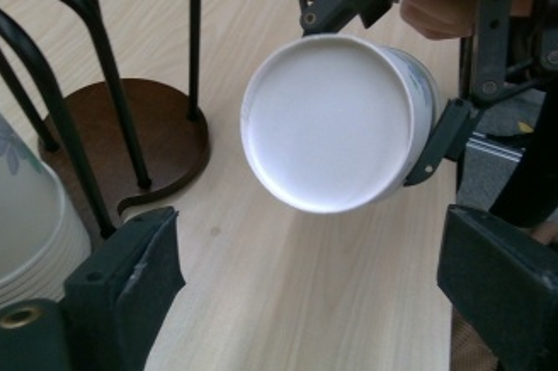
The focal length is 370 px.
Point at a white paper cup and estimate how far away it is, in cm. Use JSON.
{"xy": [341, 104], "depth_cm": 11.1}
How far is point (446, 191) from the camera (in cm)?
27.2
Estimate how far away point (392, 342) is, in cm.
20.3
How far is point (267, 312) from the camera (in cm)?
20.3
